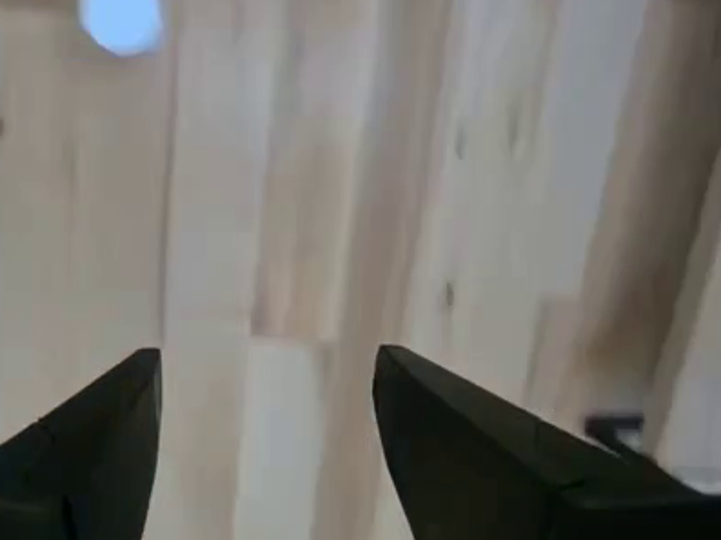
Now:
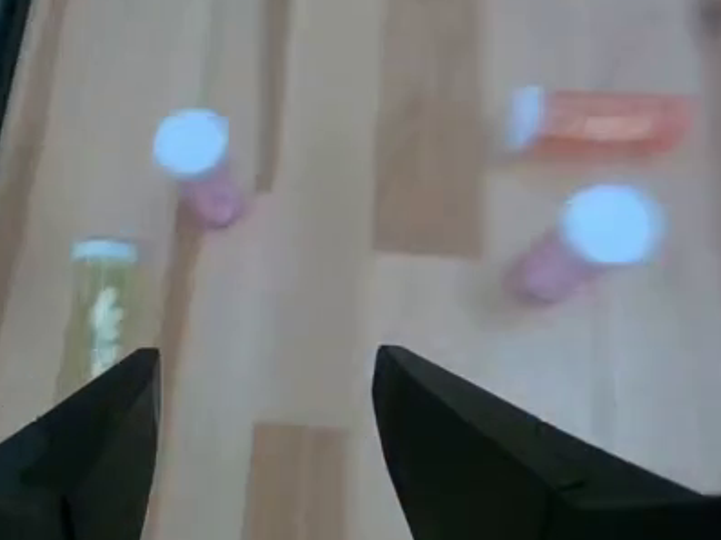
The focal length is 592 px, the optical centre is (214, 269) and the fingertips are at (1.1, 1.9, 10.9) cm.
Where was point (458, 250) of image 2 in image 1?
[50, 4]
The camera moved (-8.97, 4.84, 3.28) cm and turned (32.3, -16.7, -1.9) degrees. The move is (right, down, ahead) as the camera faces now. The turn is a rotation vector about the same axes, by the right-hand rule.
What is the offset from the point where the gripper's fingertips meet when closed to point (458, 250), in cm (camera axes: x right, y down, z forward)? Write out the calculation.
In image 1: (50, 4)
Lens distortion: small
Without the rotation = (50, 4) rotated by (-32.3, 16.7, 1.9) degrees = (239, 357)
Shift in x = 239 - 458 = -219 px
Pixels from centre = 239 - 214 = 25 px
Depth = (focal length * move right - pixels from centre * move ahead) / shift = (592 * (-8.97) - 25 * 3.28) / (-219) = (-5310.24 - 82) / (-219) = -5392.24 / (-219) = 24.6 cm
Right of the camera = (x - centre x) * depth / focal length = (458 - 214) * 24.6 / 592 = 10.1 cm
Down from the camera = (y - centre y) * depth / focal length = (250 - 269) * 24.6 / 592 = -0.8 cm
From the fingertips = (right, down, depth) - fingertips = (10.1, -0.8, 24.6) - (1.1, 1.9, 10.9) = (9.0, -2.7, 13.7) cm
Between the fingers? no
